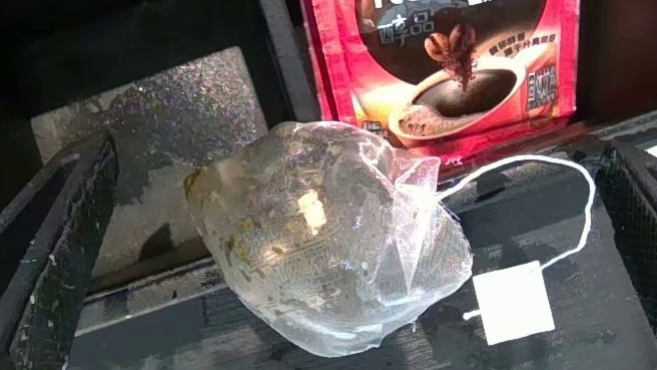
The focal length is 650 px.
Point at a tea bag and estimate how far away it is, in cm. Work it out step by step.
Position in the image: (333, 237)
Edge pixels: (280, 125), (392, 331)
Apparent size = √((392 − 280)² + (331 − 125)²) = 234 px
Actual size ≈ 4.3 cm
Distance from the camera = focal length × actual size ÷ apparent size = 650 × 4.3 ÷ 234 = 11.9 cm
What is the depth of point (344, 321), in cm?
11.7
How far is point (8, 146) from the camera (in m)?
0.169
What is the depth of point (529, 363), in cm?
19.8
